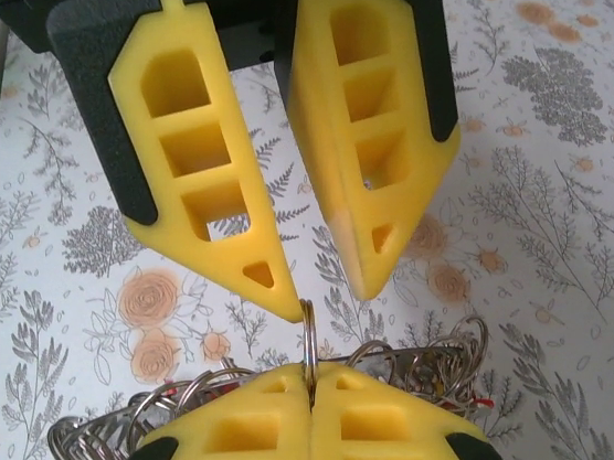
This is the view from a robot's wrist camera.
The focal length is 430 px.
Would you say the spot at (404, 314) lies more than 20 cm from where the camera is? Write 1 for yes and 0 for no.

1

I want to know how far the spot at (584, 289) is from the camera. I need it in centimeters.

29.8 cm

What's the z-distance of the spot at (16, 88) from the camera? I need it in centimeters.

38.9 cm

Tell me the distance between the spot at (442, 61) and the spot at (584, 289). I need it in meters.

0.283 m

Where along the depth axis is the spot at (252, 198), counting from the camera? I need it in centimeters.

8.0 cm

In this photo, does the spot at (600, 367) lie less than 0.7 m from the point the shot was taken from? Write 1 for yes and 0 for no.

1

